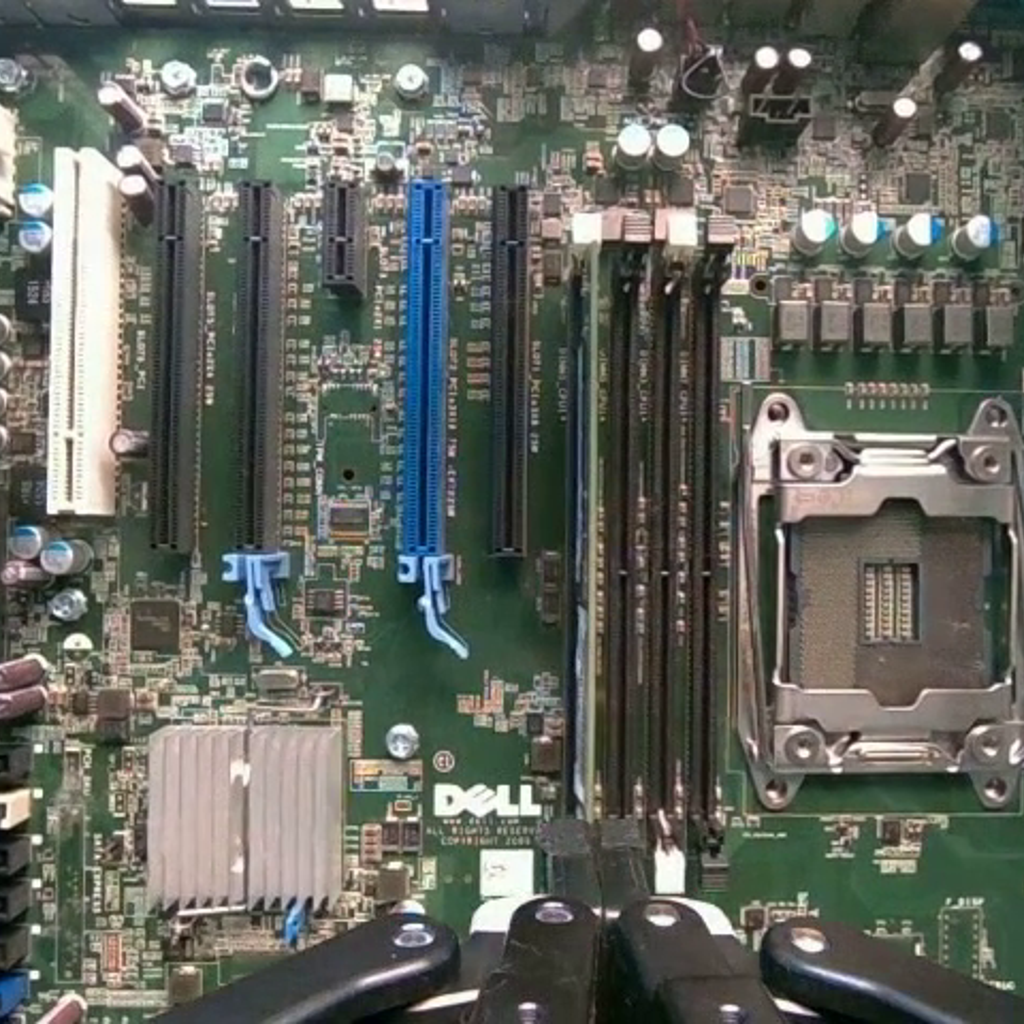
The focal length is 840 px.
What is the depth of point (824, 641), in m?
0.210
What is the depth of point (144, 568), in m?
0.209
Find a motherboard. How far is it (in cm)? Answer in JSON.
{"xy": [664, 432], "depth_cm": 21.1}
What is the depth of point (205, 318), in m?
0.210
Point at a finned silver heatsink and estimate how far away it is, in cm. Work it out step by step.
Position in the image: (246, 801)
Edge pixels: (150, 816), (342, 816)
Size in the image = 342 - 150 = 192 px
Actual size ≈ 4.5 cm
Distance from the camera = focal length · actual size / size in the image = 840 · 4.5 / 192 = 19.7 cm
